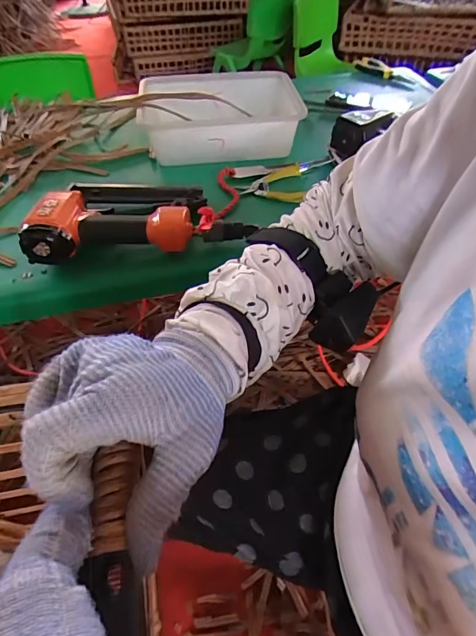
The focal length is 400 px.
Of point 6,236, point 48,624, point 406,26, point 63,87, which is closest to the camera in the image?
point 48,624

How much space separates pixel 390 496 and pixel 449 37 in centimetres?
194.6

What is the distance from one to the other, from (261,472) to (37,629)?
32.7 cm

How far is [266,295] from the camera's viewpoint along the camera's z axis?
0.854 feet

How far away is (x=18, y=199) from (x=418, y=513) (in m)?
0.67

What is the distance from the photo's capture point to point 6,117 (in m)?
0.82

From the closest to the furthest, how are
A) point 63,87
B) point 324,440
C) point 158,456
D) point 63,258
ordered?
point 158,456, point 324,440, point 63,258, point 63,87

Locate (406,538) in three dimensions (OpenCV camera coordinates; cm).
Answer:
(9.3, 12.1, 22.0)

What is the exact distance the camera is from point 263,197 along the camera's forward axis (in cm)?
61.7

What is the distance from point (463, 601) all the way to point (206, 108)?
28.98 inches

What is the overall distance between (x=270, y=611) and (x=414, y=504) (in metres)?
0.65

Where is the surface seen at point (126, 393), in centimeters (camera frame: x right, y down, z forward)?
(-4.9, 3.3, 17.7)

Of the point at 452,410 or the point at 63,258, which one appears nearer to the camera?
the point at 452,410

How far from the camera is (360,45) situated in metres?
1.60

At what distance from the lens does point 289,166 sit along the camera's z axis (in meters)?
0.65

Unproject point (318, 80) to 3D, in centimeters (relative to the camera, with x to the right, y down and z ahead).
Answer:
(17.5, -51.3, 85.2)

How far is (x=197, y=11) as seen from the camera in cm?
185.0

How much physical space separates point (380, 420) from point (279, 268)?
4.71 inches

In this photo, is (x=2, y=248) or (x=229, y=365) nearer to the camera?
(x=229, y=365)

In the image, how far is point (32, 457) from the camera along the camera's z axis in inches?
6.32

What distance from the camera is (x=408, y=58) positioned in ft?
5.19

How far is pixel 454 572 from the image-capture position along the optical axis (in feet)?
0.62

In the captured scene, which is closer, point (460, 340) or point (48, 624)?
point (48, 624)
